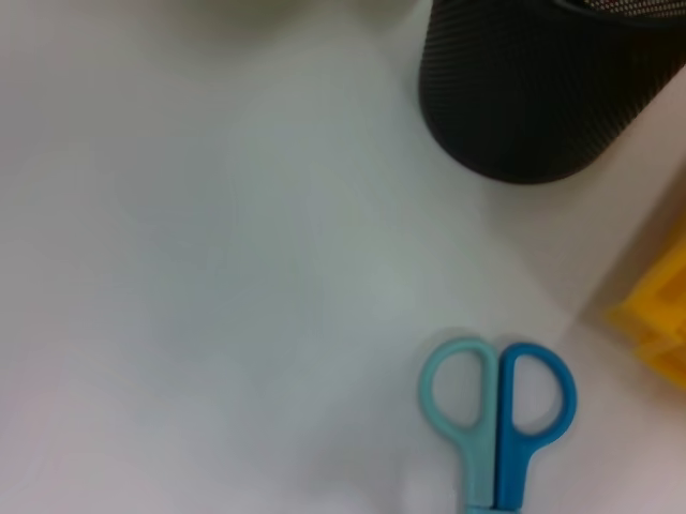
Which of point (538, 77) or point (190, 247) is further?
point (190, 247)

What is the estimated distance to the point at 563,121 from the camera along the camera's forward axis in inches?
7.57

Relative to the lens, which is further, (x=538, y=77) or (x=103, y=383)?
(x=103, y=383)

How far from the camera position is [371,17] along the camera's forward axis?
257 mm

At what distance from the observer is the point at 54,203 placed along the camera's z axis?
0.786 feet

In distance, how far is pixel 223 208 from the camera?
0.239m

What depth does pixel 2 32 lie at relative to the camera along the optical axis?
0.256 meters

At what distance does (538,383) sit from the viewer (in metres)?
0.223

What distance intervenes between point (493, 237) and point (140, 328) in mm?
129

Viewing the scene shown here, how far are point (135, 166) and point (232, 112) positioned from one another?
41mm

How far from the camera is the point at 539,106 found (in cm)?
18.6

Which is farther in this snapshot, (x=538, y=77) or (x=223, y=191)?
(x=223, y=191)

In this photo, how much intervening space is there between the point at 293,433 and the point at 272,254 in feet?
0.207

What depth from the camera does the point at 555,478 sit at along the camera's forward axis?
0.215 metres

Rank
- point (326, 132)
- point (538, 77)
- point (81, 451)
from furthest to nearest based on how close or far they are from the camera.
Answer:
point (326, 132), point (81, 451), point (538, 77)

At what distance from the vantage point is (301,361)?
22.5 cm

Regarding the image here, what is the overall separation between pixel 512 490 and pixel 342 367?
0.222 ft

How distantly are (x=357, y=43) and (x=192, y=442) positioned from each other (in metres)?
0.160

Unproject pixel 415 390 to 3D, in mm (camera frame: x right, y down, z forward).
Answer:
(22, 45, 223)

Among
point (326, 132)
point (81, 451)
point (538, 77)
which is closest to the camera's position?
point (538, 77)

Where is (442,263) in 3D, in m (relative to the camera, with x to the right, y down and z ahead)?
(0.033, 0.002, 0.233)

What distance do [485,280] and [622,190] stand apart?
0.061m

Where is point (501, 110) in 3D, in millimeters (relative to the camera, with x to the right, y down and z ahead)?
(45, -45, 197)
